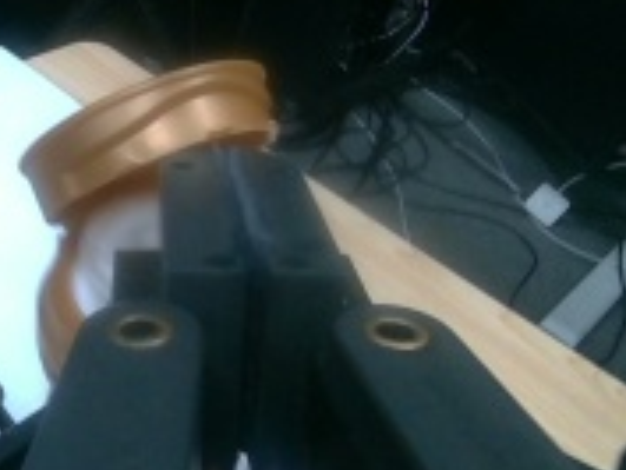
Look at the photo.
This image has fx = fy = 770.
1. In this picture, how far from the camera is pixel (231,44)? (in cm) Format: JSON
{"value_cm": 151.7}
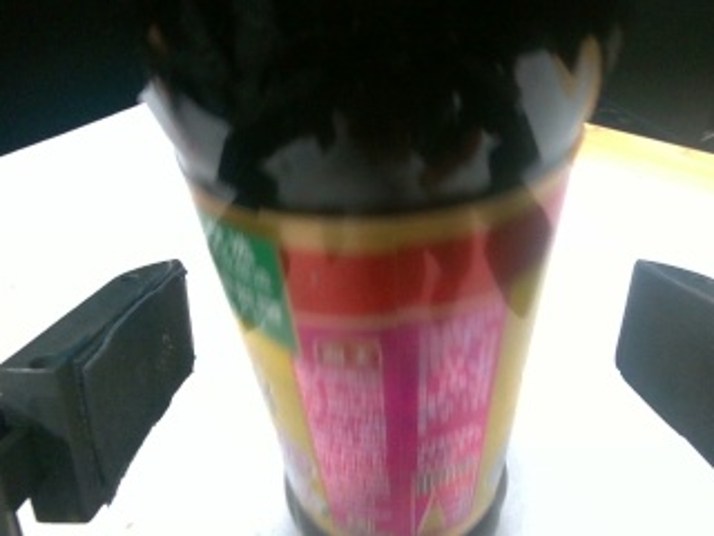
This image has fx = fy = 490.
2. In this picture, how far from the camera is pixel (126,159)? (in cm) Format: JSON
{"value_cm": 36.2}
